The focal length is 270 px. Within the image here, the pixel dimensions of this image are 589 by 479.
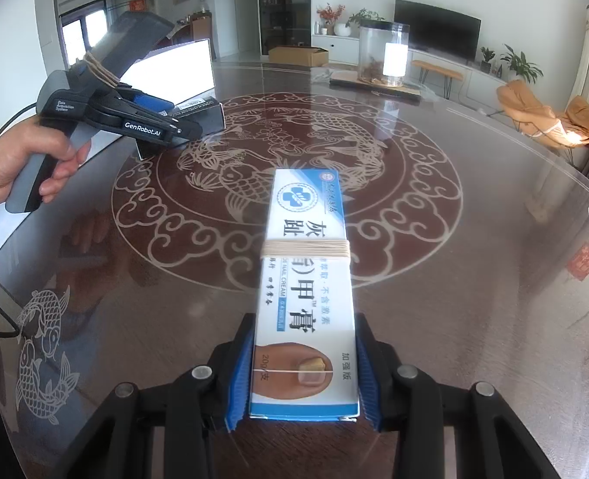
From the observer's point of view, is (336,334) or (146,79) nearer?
(336,334)

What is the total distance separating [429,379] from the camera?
0.066 metres

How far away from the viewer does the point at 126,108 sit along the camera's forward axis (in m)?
0.165

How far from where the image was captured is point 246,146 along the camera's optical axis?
0.243 m

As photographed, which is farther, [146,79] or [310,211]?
[146,79]

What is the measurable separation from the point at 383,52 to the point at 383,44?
0.045ft

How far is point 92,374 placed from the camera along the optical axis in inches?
4.00

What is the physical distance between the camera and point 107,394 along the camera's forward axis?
0.095m

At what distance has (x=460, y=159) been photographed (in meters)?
0.231

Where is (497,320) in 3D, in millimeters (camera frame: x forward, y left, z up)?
(116, -117, -45)

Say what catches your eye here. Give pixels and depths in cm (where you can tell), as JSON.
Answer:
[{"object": "cream box", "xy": [308, 294], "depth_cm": 11.0}, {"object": "rubber band", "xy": [306, 249]}]

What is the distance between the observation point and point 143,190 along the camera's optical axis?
208 millimetres

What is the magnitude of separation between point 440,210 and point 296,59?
115.48 inches

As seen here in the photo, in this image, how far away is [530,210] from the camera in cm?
18.1

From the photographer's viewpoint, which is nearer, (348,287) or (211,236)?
(348,287)

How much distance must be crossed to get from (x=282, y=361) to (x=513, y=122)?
2.086m

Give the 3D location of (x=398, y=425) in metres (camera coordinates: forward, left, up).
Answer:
(0.058, -0.030, -0.053)

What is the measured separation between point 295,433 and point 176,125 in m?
0.267
